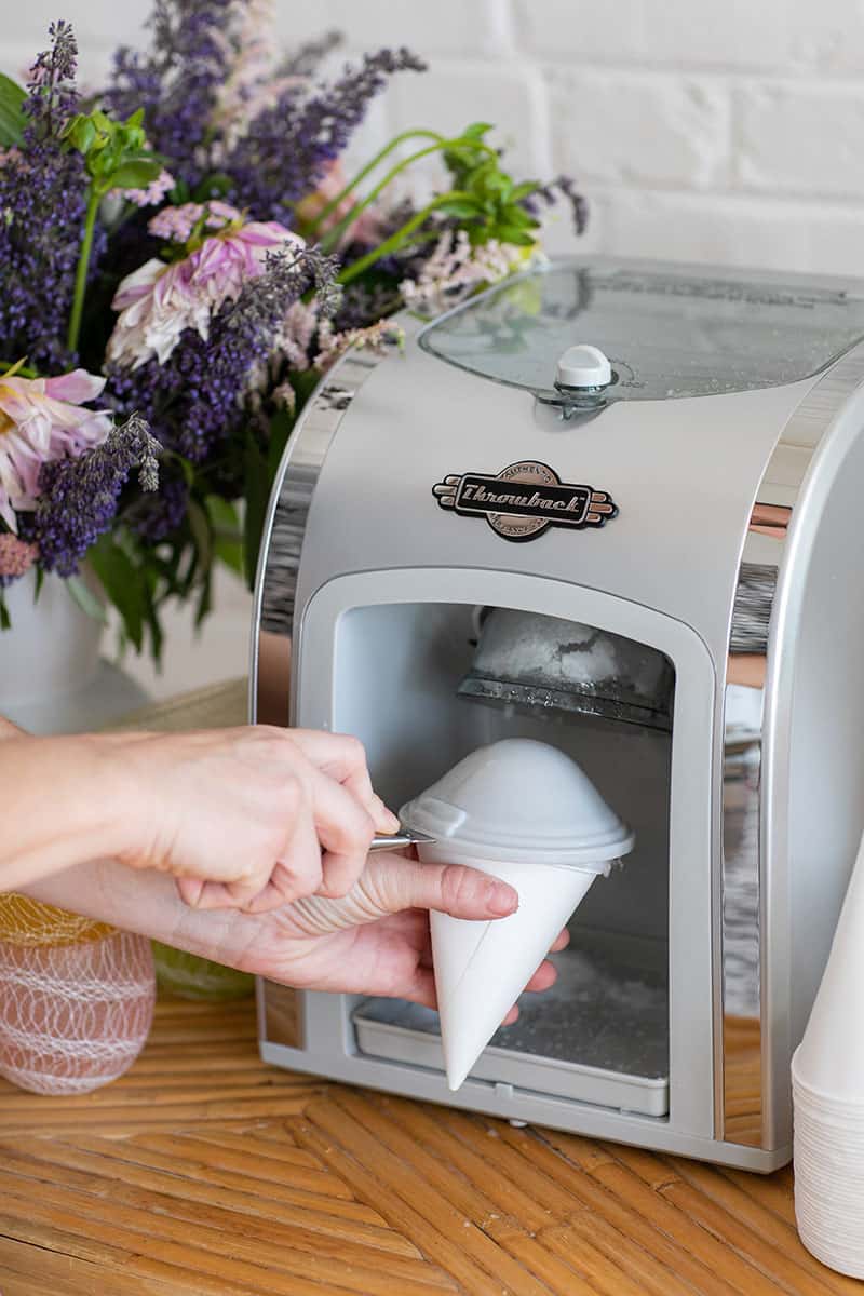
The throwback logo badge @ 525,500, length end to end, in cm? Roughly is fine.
close to 8 cm

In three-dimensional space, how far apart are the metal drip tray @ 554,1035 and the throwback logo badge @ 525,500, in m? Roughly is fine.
It's about 0.25 m.

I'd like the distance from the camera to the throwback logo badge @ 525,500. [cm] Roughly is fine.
Close to 106 cm.

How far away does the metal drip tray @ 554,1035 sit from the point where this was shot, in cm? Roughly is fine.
It's roughly 114 cm from the lens.

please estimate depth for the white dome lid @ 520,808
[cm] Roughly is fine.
It's about 107 cm away.

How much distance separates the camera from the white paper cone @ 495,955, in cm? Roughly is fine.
Somewhere near 107 cm.

